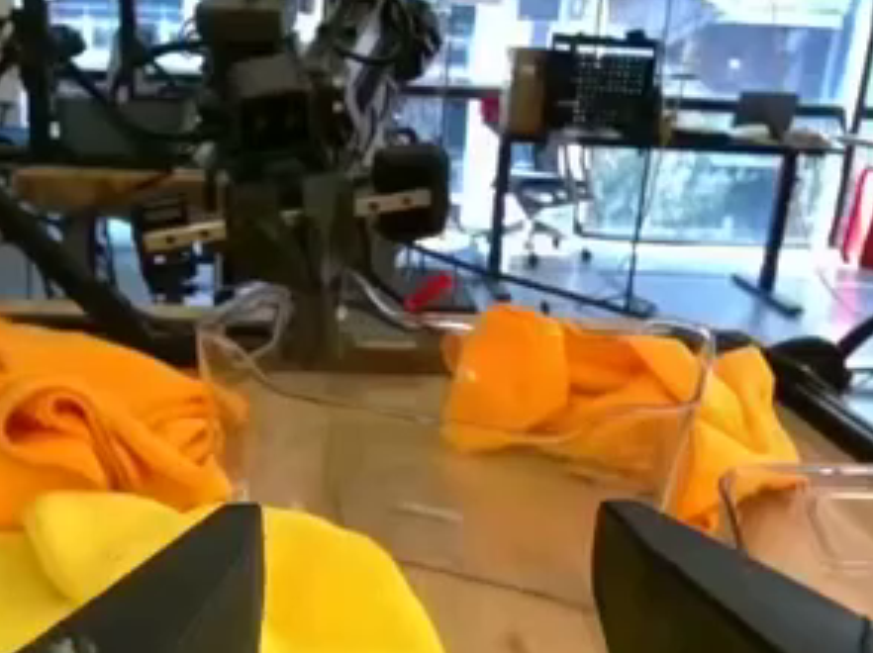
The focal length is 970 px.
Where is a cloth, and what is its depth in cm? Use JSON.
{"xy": [562, 384], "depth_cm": 63.2}
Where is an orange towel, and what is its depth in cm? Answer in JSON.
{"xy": [34, 411], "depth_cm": 54.5}
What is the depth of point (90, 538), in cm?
45.7
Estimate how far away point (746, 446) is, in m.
0.580
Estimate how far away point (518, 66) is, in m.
3.847
